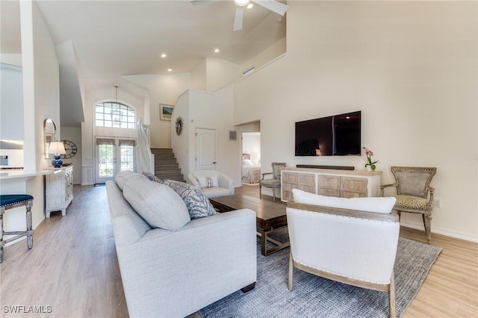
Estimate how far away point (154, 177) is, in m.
2.682
